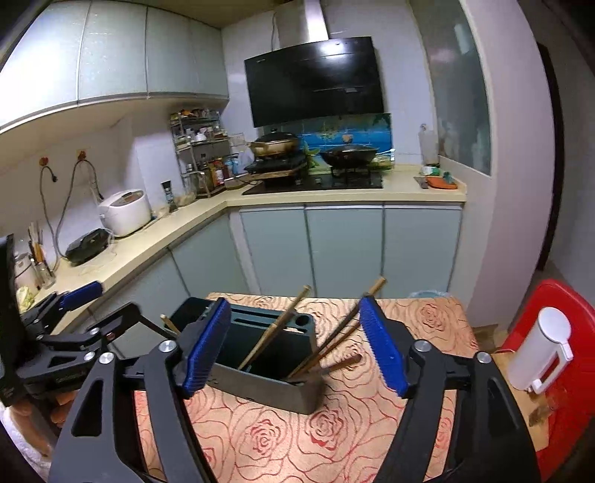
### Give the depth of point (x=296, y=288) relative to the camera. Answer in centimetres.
Around 132.1 cm.

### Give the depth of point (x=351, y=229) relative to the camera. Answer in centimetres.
Around 103.9 cm.

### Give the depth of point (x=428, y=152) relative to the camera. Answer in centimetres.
Around 113.1 cm.

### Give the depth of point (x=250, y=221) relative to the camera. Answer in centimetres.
Around 119.7 cm.

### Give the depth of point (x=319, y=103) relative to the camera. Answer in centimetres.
Around 118.9 cm.

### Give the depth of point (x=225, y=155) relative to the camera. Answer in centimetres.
Around 156.4 cm.

